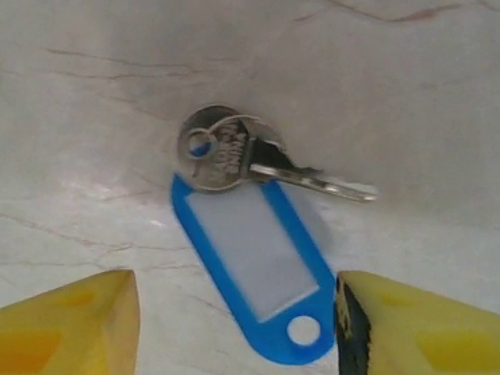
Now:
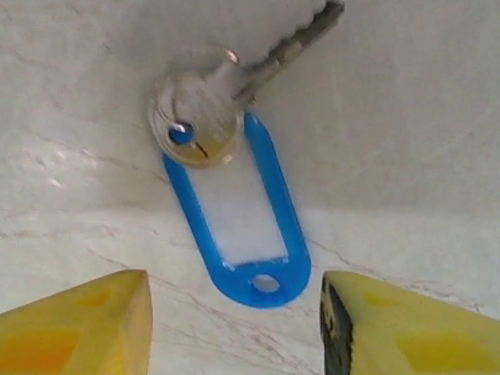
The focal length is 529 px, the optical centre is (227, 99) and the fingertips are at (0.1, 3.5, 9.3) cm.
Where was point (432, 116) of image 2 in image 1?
out of view
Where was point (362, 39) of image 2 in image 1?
[452, 109]
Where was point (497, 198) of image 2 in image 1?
out of view
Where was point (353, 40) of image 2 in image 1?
[443, 109]
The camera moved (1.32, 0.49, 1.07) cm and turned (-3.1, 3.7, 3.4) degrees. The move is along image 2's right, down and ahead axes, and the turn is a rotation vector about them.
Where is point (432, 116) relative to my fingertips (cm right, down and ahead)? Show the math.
Match in image 1: out of view, so can't triangulate
Depth by eye: about 10.3 cm
Right of the camera = (x - centre x) * depth / focal length = (432 - 227) * 10.3 / 529 = 4.0 cm
Down from the camera = (y - centre y) * depth / focal length = (116 - 99) * 10.3 / 529 = 0.3 cm
Offset = (right, down, depth) - fingertips = (4.0, 0.3, 10.3) - (0.1, 3.5, 9.3) = (3.9, -3.2, 1.0) cm
Would closing now pinch that exact spot? no
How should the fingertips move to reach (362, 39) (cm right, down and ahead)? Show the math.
Match in image 1: (452, 109)
Lens distortion: small
Without the rotation = (452, 109) rotated by (3.1, -3.7, -3.4) degrees = (412, 68)
Disparity in x = 412 - 362 = 50 px
Pixels from centre = 412 - 227 = 185 px
Depth = (focal length * move right - pixels from centre * move ahead) / disparity = (529 * 1.32 - 185 * 1.07) / 50 = (698.28 - 197.95) / 50 = 500.33 / 50 = 10.0 cm
Right of the camera = (x - centre x) * depth / focal length = (362 - 227) * 10.0 / 529 = 2.6 cm
Down from the camera = (y - centre y) * depth / focal length = (39 - 99) * 10.0 / 529 = -1.1 cm
Offset = (right, down, depth) - fingertips = (2.6, -1.1, 10.0) - (0.1, 3.5, 9.3) = (2.5, -4.6, 0.7) cm
Would closing now pinch that exact spot? no
